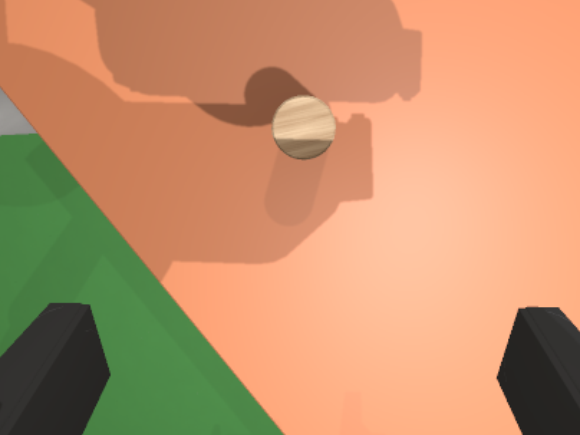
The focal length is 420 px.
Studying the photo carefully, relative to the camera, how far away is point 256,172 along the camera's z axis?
0.817ft

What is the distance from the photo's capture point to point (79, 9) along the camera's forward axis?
0.777 ft

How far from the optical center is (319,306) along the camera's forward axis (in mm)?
265

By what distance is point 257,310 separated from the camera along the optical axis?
0.883ft

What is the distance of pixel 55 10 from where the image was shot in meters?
0.238

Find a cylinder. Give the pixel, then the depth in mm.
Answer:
[303,127], 179 mm

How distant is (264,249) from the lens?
0.851 ft

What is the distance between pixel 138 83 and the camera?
0.243 m

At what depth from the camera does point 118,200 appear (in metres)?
0.261
